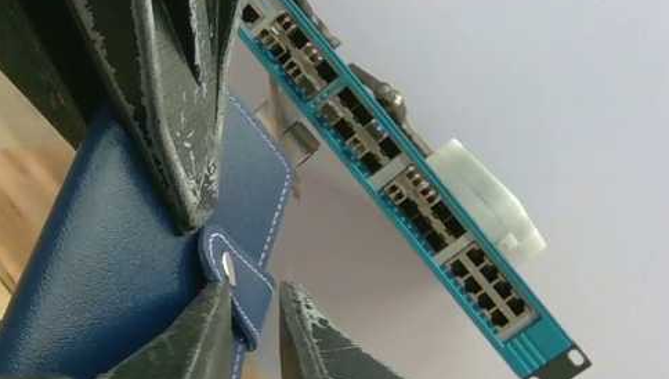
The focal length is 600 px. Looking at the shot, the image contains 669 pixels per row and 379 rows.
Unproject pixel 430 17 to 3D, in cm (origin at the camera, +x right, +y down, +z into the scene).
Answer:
(10.4, -19.1, 68.5)

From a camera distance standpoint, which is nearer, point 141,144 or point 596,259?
point 141,144

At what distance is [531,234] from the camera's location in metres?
0.56

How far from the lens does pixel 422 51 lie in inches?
27.18

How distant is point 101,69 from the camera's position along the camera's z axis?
0.12 metres

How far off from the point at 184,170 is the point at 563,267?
629 millimetres

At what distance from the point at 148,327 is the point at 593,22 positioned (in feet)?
2.12

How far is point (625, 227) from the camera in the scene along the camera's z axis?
678mm

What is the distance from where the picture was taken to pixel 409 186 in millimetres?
412

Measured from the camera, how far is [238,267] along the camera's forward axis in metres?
0.16

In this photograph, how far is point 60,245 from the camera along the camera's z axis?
11.7 centimetres

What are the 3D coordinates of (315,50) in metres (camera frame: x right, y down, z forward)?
(-0.014, -0.093, 0.404)

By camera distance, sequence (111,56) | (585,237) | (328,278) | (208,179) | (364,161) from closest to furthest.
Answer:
(111,56), (208,179), (364,161), (585,237), (328,278)

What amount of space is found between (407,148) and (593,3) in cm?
37.4

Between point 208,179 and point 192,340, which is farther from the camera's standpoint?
point 208,179

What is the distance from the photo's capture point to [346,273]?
0.73m

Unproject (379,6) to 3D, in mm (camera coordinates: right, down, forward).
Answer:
(48, -208, 692)

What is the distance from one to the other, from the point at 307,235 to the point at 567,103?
323 millimetres

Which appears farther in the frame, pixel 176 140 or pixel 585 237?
pixel 585 237

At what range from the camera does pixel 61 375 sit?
113mm

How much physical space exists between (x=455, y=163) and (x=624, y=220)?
22.7cm

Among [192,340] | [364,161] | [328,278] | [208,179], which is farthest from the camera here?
[328,278]

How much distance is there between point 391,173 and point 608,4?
15.41 inches
